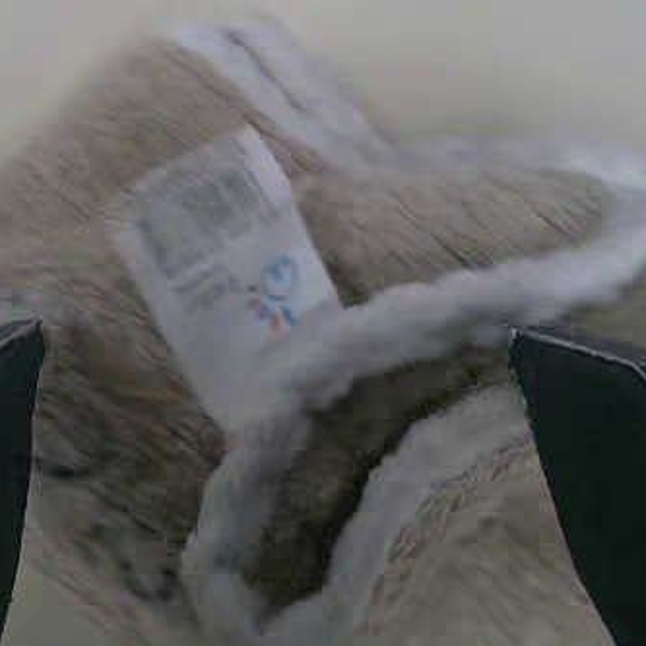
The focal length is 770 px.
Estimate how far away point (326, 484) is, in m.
0.100
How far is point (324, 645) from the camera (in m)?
0.096
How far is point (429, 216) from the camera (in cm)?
11.8
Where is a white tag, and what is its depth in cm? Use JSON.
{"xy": [218, 255], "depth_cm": 11.7}
